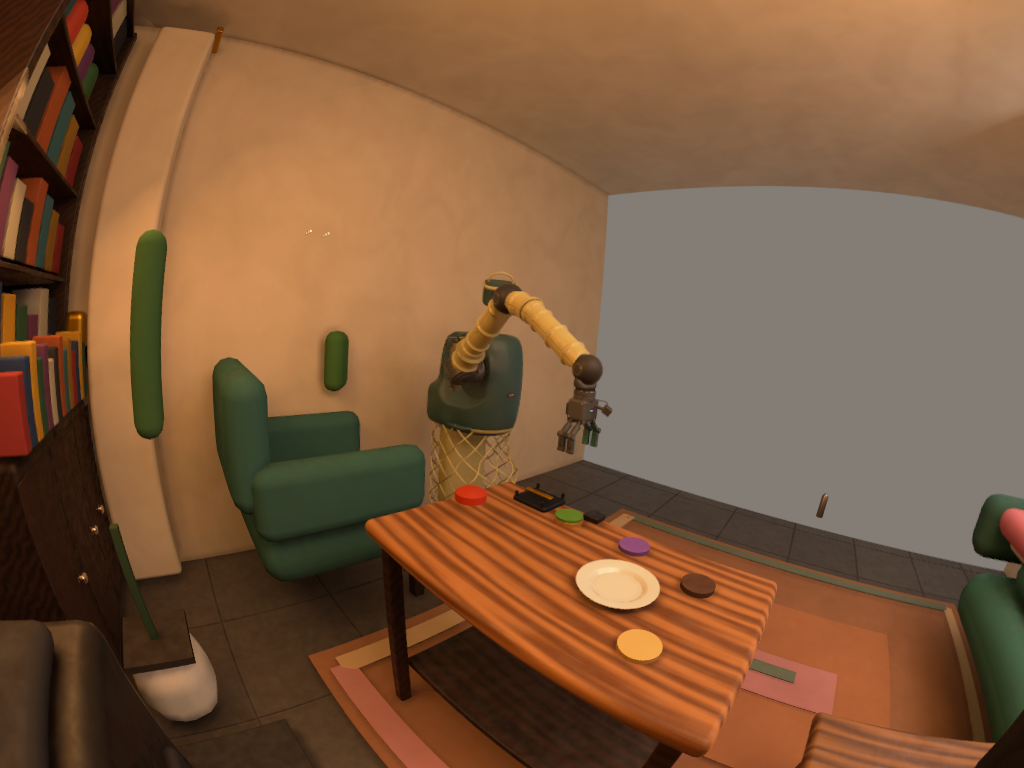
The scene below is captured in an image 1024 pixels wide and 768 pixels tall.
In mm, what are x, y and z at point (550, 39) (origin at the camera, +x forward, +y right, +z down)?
(1528, 203, -1817)

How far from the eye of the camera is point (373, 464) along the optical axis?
4.966ft

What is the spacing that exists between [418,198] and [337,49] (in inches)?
45.25

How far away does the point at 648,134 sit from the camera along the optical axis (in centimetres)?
244.7

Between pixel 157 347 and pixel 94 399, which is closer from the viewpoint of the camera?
pixel 157 347

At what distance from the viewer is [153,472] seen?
129.0 cm

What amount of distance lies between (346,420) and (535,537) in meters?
1.488

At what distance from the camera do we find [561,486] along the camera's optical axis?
3.541m

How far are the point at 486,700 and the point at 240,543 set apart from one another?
1738mm

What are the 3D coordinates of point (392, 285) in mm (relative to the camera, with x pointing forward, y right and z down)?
(2366, -752, -620)

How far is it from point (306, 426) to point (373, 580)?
2.996 feet

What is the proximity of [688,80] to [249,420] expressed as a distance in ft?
9.012

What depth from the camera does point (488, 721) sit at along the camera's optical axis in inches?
35.62

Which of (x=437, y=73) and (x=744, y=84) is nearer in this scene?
(x=744, y=84)

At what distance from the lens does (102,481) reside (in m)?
1.089

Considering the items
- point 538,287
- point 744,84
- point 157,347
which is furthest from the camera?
point 538,287

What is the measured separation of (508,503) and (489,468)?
2067 millimetres

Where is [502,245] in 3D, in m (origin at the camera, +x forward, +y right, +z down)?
(2.979, -0.074, -1.086)

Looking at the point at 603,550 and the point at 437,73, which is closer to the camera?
the point at 603,550

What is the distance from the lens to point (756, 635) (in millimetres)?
603

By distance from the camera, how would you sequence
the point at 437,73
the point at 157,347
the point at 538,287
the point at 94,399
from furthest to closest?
the point at 538,287 → the point at 437,73 → the point at 94,399 → the point at 157,347

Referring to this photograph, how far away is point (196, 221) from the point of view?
4.690 feet

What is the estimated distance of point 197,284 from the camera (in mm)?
1510
